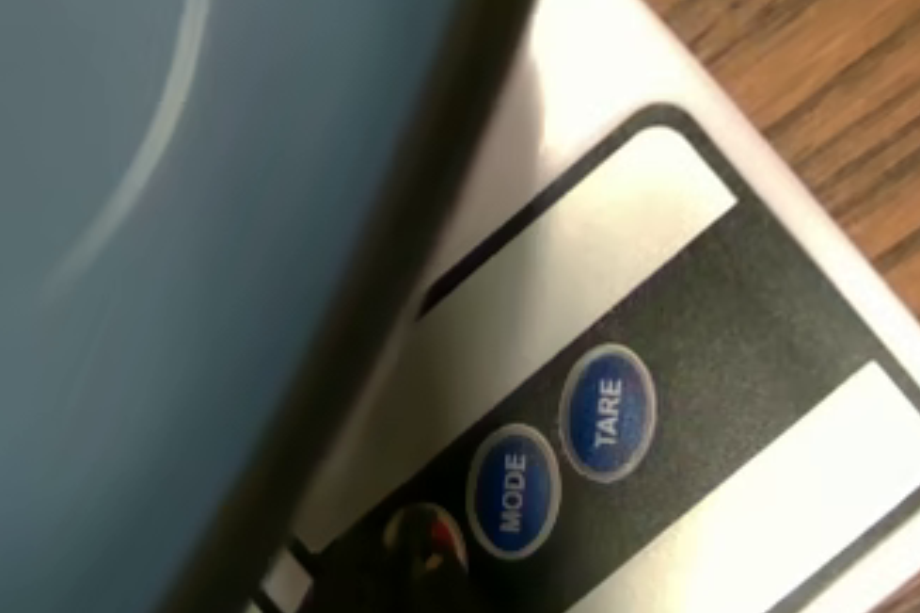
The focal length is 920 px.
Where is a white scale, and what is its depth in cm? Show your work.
Location: (644, 247)
Endpoints: (394, 356), (885, 598)
Apparent size = √((885 − 394)² + (598 − 356)²) = 547 px
Actual size ≈ 6.4 cm
Depth = focal length × actual size ÷ apparent size = 920 × 6.4 ÷ 547 = 10.8 cm
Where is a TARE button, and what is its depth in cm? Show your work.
Location: (608, 402)
Endpoints: (608, 346), (608, 481)
Apparent size = 481 − 346 = 135 px
Actual size ≈ 1.6 cm
Depth = focal length × actual size ÷ apparent size = 920 × 1.6 ÷ 135 = 10.9 cm
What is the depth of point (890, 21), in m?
0.123
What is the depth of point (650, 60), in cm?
10.5
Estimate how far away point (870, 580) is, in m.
0.105
